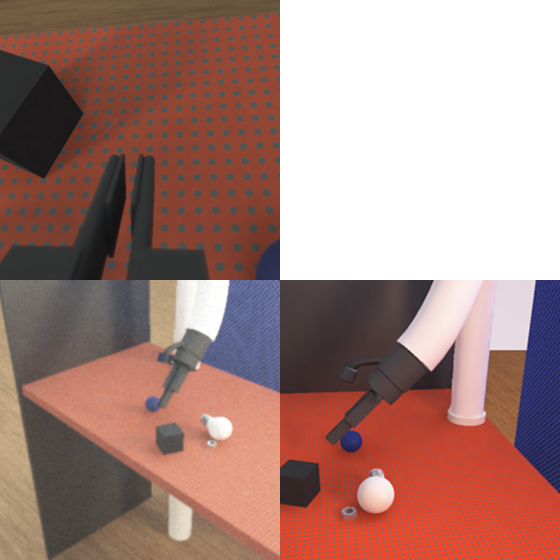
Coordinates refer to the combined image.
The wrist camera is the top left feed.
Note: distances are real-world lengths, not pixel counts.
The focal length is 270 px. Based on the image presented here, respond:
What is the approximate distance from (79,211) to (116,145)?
0.046 metres

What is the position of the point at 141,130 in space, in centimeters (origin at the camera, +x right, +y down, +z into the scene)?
(0.1, -0.6, 17.6)

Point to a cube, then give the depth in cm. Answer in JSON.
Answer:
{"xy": [7, 108], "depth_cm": 13.7}

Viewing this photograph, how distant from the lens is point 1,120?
0.135m

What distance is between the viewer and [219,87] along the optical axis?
7.07 inches

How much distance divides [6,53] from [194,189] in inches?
5.05

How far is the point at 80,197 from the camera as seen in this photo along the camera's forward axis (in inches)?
6.48

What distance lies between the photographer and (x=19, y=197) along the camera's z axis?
0.563 feet

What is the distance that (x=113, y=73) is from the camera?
0.200 meters

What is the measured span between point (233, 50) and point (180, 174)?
9.9 cm

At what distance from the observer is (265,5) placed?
3.842 feet

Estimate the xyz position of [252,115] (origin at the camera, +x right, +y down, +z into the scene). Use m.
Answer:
(0.071, -0.015, 0.167)

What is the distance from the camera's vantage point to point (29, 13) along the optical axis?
1403 mm

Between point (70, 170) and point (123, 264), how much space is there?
0.065m

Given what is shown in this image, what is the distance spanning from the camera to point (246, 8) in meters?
1.184
